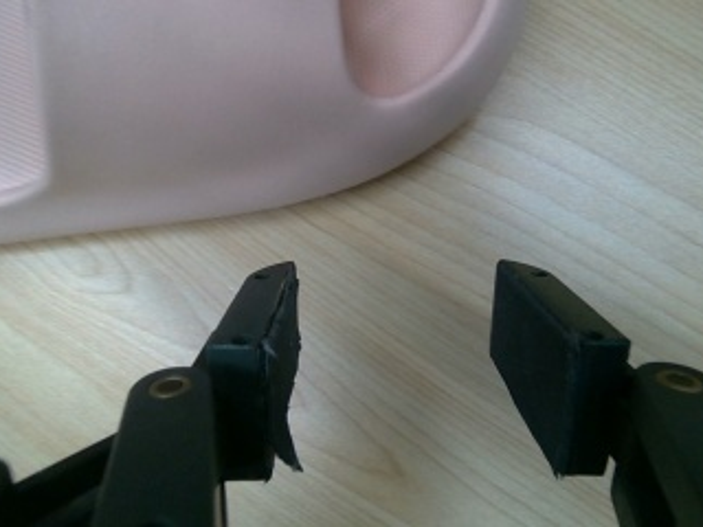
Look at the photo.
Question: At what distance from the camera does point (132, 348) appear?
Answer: 17.1cm.

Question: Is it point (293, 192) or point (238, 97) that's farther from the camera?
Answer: Point (293, 192).

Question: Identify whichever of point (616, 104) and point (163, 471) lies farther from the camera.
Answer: Point (616, 104).

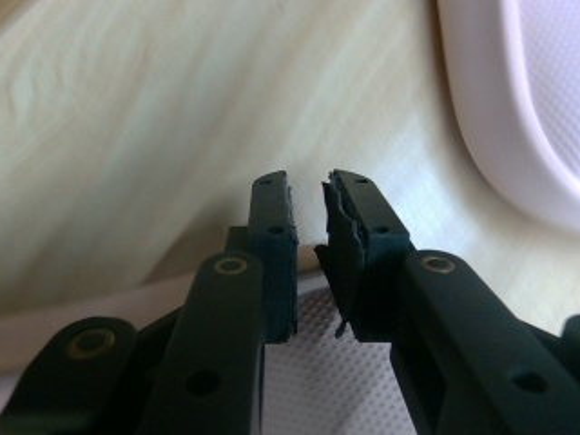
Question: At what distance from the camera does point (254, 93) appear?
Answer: 13.4cm.

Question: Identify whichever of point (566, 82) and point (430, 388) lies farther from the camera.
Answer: Point (566, 82).

